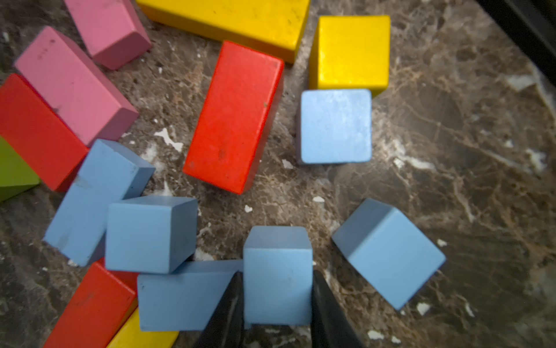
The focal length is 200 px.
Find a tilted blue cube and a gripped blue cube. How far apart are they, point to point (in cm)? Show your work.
Tilted blue cube: at (388, 253), depth ~ 8.3 cm
Gripped blue cube: at (277, 297), depth ~ 8.1 cm
Gap across the image ~ 5.0 cm
Depth gap = 8.3 - 8.1 = 0.2 cm
Total distance = sqrt(gap across the image**2 + depth gap**2) = sqrt(5.0**2 + 0.2**2) = 5.0 cm
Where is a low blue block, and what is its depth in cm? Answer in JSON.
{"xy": [186, 297], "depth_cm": 10.1}
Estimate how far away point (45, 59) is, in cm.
10.5
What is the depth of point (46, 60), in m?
0.105
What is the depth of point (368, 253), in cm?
8.3
